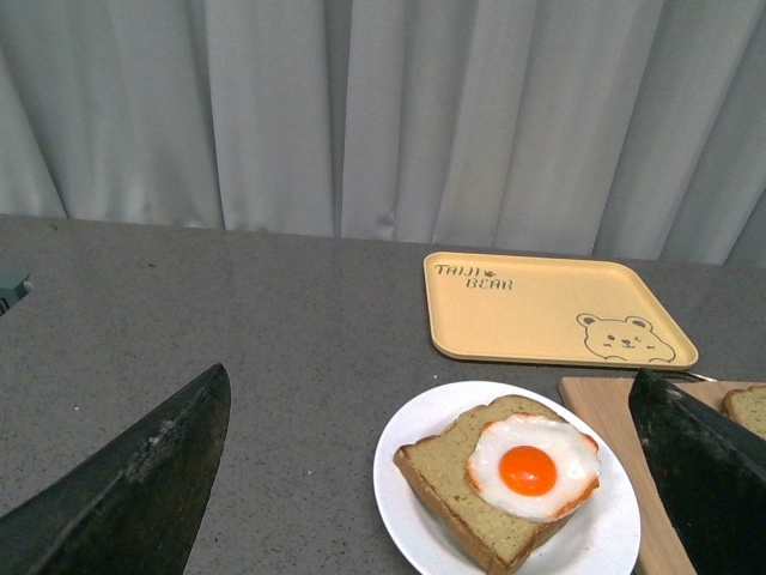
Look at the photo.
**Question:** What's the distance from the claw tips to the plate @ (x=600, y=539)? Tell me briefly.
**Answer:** Around 12.5 inches to the plate @ (x=600, y=539).

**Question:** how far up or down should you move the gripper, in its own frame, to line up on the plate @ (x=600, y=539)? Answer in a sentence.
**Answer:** It's 9.9 inches down.

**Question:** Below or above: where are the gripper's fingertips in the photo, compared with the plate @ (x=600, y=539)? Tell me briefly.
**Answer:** The gripper's fingertips appear above the plate @ (x=600, y=539) in the photo.

